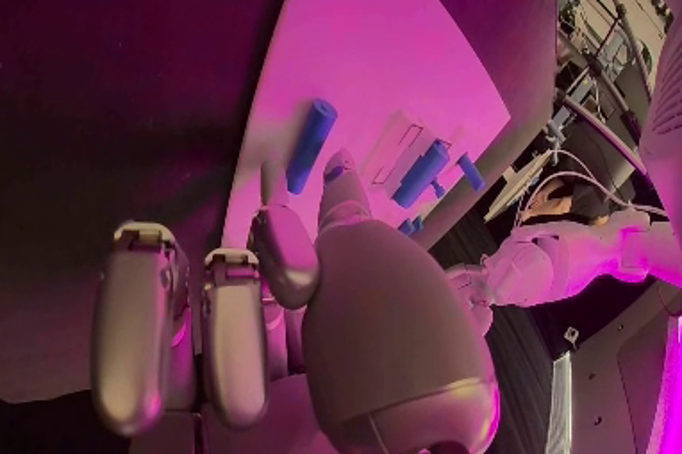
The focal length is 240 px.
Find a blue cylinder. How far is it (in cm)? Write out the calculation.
Pixel: (424, 170)
Edges: (397, 203), (444, 146)
Span in pixels = √((444 - 397)² + (203 - 146)²) = 74 px
Physical span ≈ 6.2 cm
Depth = focal length × physical span / span in pixels = 240 × 6.2 / 74 = 20.1 cm
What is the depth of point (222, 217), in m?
0.159
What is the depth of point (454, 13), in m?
0.119
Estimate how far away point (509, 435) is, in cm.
122.3
